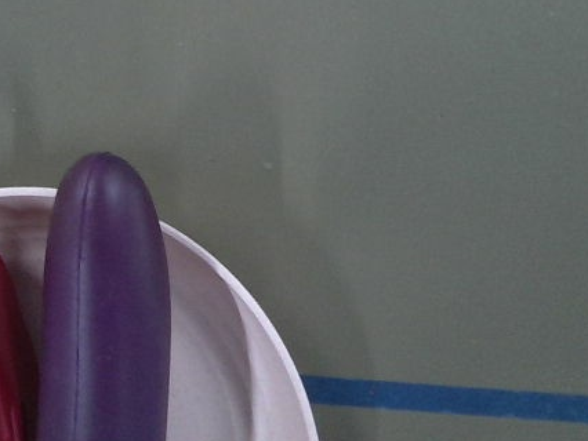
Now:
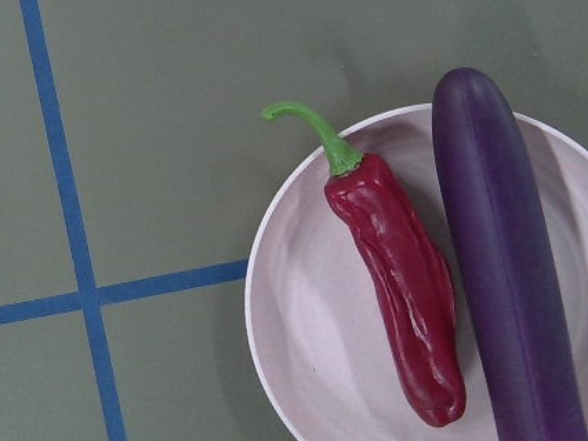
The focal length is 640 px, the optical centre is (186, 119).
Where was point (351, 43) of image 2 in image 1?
[36, 81]
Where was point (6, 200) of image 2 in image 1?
out of view
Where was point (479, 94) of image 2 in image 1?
[114, 199]
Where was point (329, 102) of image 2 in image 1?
out of view
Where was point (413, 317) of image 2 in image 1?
out of view
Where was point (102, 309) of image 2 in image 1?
out of view
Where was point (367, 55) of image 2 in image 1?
[53, 104]
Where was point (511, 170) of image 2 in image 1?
[118, 325]
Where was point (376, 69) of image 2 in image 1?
[58, 126]
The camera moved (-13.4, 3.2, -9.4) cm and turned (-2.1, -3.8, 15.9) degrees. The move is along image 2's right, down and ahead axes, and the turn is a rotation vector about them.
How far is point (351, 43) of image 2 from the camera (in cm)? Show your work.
In image 1: (36, 81)
Lens distortion: small
With the camera's turn undone = (36, 81) rotated by (2.1, 3.8, -15.9) degrees = (72, 95)
Shift in x = 72 - 351 = -279 px
Pixels from centre = 72 - 186 = -114 px
Depth = (focal length × move right - pixels from centre × move ahead) / shift = (640 × (-13.4) - (-114) × (-9.4)) / (-279) = (-8576 - 1071.6) / (-279) = -9647.6 / (-279) = 34.6 cm
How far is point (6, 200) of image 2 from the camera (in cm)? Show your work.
In image 1: out of view, so can't triangulate
Depth ≈ 36.1 cm
